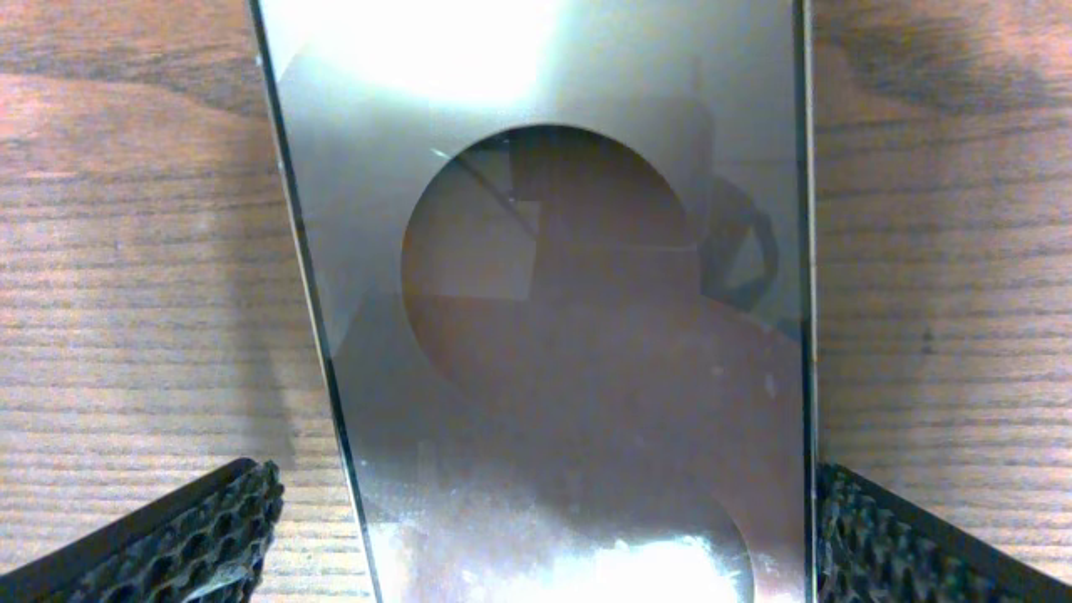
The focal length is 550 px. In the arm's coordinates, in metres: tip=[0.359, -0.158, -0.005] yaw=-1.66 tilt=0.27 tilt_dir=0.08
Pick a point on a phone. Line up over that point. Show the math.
Phone: at (545, 149)
Where the gripper would land: (535, 491)
Error right in the image ~ 0.001 m
Error up in the image ~ 0.058 m
Image right, in the arm's axes = (cos(yaw), sin(yaw)) = (cos(-1.66), sin(-1.66)) = (-0.089, -0.996)
Image up, in the arm's axes = (-sin(yaw), cos(yaw)) = (0.996, -0.089)
Move = error right * image right + error up * image up = 0.001 * (-0.089, -0.996) + 0.058 * (0.996, -0.089) = (0.058, -0.006) m
Target = tip + move = (0.359, -0.158) + (0.058, -0.006) = (0.417, -0.164) m
Distance to move = sqrt(0.058**2 + (-0.006)**2) = 0.058 m
Lined up before moving (within 0.02 m)? 0.058 >= 0.02, so no
